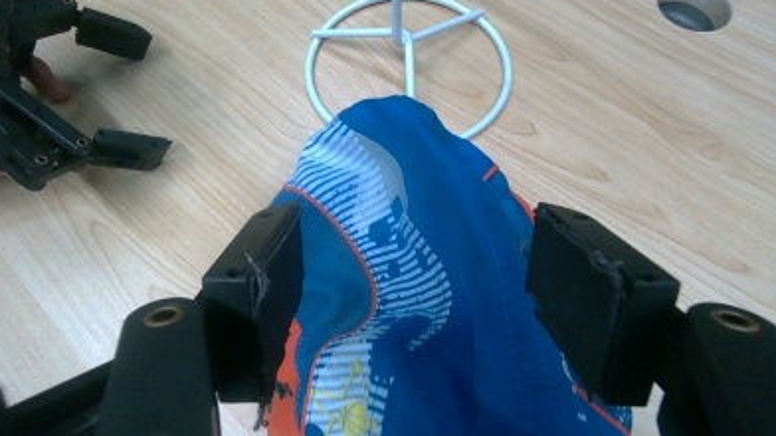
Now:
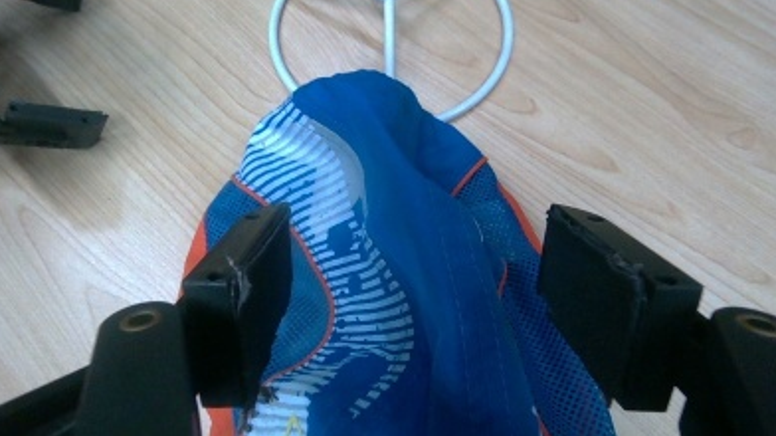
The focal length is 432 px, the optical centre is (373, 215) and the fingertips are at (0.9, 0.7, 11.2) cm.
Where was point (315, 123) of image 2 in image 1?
[360, 136]
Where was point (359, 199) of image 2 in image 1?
[397, 197]
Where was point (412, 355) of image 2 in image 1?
[450, 319]
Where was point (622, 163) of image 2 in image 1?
[612, 173]
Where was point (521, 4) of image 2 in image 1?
[517, 48]
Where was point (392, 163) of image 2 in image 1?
[428, 165]
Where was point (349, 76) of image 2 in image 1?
[385, 99]
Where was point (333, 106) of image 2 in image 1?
[376, 121]
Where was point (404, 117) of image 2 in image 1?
[433, 131]
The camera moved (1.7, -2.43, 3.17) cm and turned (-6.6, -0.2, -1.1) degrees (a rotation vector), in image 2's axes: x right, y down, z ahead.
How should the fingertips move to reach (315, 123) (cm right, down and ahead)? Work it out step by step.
In image 1: (360, 136)
Lens distortion: small
Without the rotation = (360, 136) rotated by (6.6, 0.2, 1.1) degrees = (363, 83)
Disparity in x = 363 - 315 = 48 px
Pixels from centre = 363 - 373 = -10 px
Depth = (focal length × move right - pixels from centre × move ahead) / disparity = (432 × 1.7 - (-10) × 3.17) / 48 = (734.4 - (-31.7)) / 48 = 766.1 / 48 = 16.0 cm
Right of the camera = (x - centre x) × depth / focal length = (315 - 373) × 16.0 / 432 = -2.1 cm
Down from the camera = (y - centre y) × depth / focal length = (123 - 215) × 16.0 / 432 = -3.4 cm
From the fingertips = (right, down, depth) - fingertips = (-2.1, -3.4, 16.0) - (0.9, 0.7, 11.2) = (-3.0, -4.1, 4.8) cm
Would closing now pinch that exact spot? no
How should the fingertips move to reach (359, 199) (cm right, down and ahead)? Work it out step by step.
In image 1: (397, 197)
Lens distortion: small
Without the rotation = (397, 197) rotated by (6.6, 0.2, 1.1) degrees = (400, 147)
Disparity in y = 147 - 199 = -52 px
Pixels from centre = 147 - 215 = -68 px
Depth = (focal length × move down - pixels from centre × move ahead) / disparity = (432 × (-2.43) - (-68) × 3.17) / (-52) = (-1049.76 - (-215.56)) / (-52) = -834.2 / (-52) = 16.0 cm
Right of the camera = (x - centre x) × depth / focal length = (359 - 373) × 16.0 / 432 = -0.5 cm
Down from the camera = (y - centre y) × depth / focal length = (199 - 215) × 16.0 / 432 = -0.6 cm
From the fingertips = (right, down, depth) - fingertips = (-0.5, -0.6, 16.0) - (0.9, 0.7, 11.2) = (-1.4, -1.3, 4.8) cm
Would closing now pinch that exact spot? no
